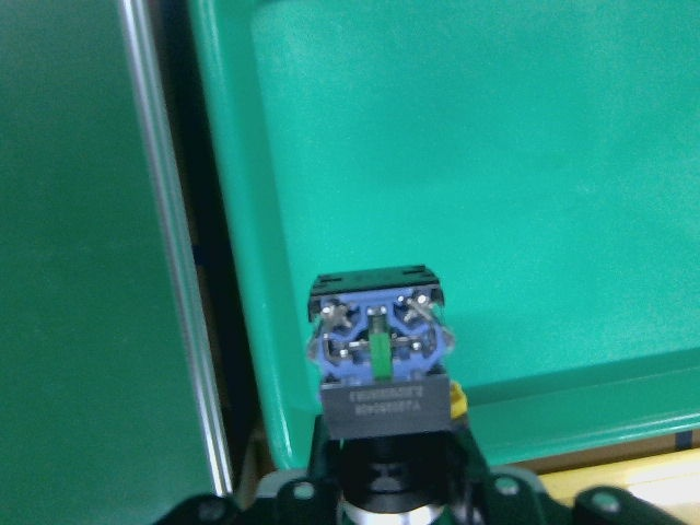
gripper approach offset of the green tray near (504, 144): 96 mm.
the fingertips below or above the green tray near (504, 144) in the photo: Below.
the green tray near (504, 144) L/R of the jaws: Right.
